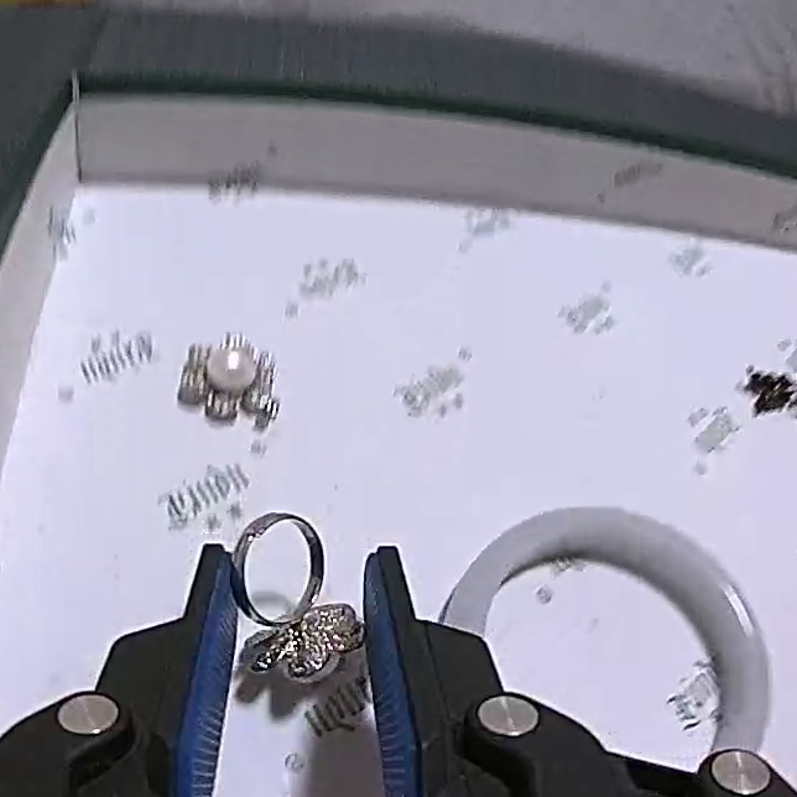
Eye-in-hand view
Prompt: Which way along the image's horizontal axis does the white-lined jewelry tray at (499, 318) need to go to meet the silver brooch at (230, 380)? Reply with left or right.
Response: left

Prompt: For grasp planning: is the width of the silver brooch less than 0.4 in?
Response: no

